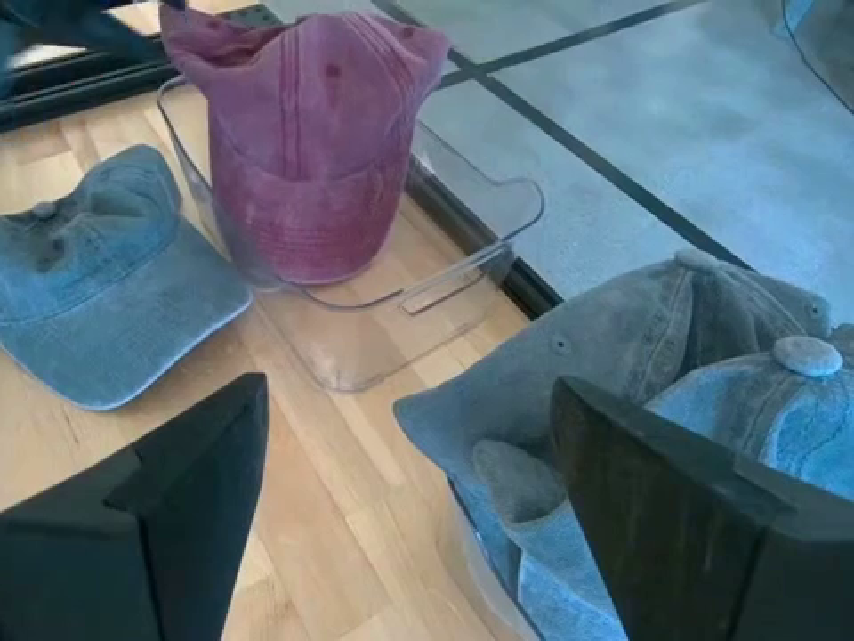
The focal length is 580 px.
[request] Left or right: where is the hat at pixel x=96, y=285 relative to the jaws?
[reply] The hat at pixel x=96, y=285? left.
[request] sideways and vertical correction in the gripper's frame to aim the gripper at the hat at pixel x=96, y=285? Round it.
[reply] Move 0.18 meters left and 0.06 meters down.
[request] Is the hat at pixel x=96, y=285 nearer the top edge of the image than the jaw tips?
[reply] Yes.
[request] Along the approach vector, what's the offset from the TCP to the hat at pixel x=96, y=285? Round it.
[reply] Approx. 0.27 meters.
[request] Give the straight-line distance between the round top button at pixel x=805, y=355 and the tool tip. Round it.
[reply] Roughly 0.14 meters.
